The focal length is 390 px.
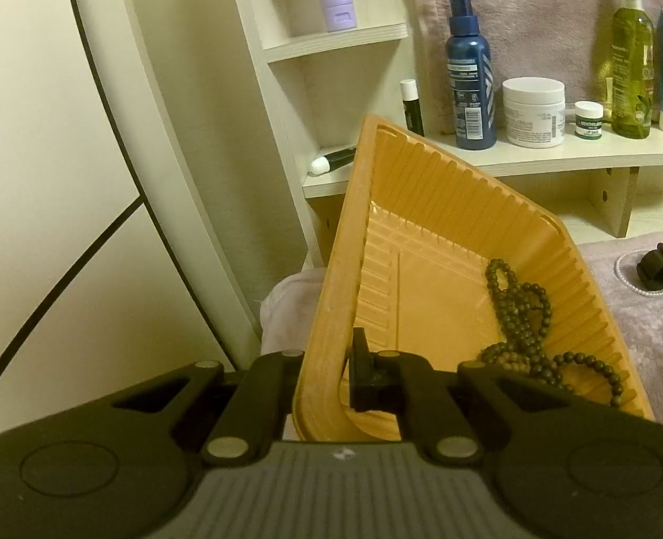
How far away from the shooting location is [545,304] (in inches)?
10.72

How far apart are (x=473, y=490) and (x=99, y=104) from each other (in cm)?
46.3

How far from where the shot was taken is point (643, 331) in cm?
23.6

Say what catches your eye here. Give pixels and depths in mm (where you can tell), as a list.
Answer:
- dark bead necklace [521, 328]
- orange tray [348, 244]: 152 mm

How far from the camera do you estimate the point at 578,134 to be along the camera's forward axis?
0.31 meters

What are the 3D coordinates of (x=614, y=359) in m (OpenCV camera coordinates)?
(0.182, 0.062, 0.199)

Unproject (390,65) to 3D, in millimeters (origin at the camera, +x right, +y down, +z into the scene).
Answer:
(58, -204, 349)

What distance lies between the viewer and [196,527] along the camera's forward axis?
0.140ft

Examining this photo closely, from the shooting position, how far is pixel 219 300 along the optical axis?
1.786 ft

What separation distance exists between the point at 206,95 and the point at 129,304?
0.25 metres

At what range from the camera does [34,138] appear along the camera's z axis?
0.27 metres

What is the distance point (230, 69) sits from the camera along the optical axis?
0.38 meters

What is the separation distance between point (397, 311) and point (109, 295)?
0.31m

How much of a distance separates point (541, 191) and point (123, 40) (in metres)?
0.50

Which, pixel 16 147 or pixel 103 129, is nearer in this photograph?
pixel 16 147

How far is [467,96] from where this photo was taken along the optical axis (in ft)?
1.00

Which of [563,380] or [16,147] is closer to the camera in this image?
[563,380]

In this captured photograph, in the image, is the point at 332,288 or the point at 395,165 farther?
the point at 395,165
